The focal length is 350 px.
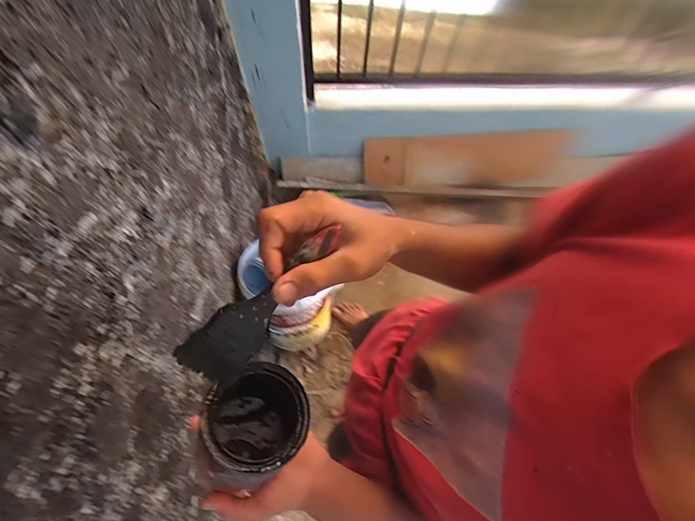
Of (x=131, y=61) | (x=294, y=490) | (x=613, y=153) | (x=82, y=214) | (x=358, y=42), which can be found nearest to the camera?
(x=294, y=490)

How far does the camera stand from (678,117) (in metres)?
1.455

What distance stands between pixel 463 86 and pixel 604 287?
130.1 centimetres

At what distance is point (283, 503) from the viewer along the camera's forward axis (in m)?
0.398

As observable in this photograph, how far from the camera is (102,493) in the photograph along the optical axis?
1.571 feet

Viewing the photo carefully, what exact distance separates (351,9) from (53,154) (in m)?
2.576

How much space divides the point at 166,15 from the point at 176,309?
59.7 cm

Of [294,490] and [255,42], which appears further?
[255,42]

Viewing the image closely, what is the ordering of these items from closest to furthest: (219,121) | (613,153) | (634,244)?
(634,244)
(219,121)
(613,153)

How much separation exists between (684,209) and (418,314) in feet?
1.263

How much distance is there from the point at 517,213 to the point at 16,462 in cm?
178.5

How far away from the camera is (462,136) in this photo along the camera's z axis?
1.534m

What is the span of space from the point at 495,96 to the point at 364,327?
1050 mm

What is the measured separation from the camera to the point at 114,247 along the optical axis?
514 millimetres

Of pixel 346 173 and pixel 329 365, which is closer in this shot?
pixel 329 365

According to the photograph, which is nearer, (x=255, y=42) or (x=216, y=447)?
(x=216, y=447)

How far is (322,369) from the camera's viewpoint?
1424mm

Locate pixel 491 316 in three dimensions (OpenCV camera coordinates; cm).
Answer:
(13.7, 5.3, 33.4)

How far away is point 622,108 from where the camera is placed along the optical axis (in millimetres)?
1437

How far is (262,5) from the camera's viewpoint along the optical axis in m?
1.018

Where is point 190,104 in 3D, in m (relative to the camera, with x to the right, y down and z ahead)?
(-0.365, -0.364, 0.814)

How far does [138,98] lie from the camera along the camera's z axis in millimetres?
600

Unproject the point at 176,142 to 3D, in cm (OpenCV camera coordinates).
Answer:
(-35.7, -24.7, 73.0)
